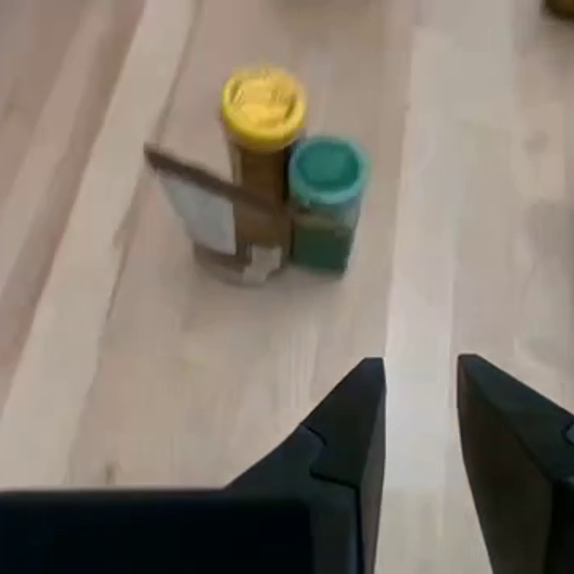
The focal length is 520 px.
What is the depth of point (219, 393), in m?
0.337
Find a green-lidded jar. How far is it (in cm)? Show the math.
Position in the image: (330, 166)
Edges: (291, 196), (360, 210)
Apparent span = √((360 - 291)² + (210 - 196)²) = 70 px
Actual span ≈ 4.0 cm
Depth = focal length · actual span / apparent span = 520 · 4.0 / 70 = 29.7 cm
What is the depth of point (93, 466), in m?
0.311
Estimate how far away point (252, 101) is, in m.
0.291
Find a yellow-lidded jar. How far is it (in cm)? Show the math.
Position in the image: (262, 93)
Edges: (225, 130), (299, 138)
Apparent span = √((299 - 225)² + (138 - 130)²) = 74 px
Actual span ≈ 4.2 cm
Depth = focal length · actual span / apparent span = 520 · 4.2 / 74 = 29.5 cm
